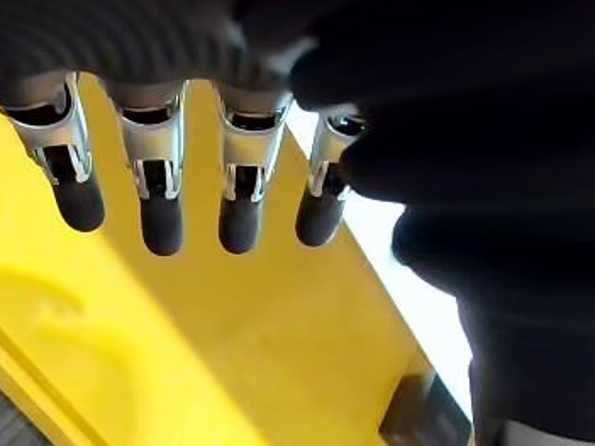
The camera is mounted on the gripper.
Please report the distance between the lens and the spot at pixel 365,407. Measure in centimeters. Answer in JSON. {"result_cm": 60.7}
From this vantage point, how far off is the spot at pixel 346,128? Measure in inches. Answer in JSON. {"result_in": 5.2}
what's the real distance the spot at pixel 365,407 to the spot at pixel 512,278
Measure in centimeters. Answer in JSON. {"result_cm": 58.8}
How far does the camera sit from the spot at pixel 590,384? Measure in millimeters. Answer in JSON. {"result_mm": 69}
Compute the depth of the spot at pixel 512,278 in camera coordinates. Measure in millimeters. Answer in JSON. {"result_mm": 65}
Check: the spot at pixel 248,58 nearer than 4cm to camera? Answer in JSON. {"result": false}
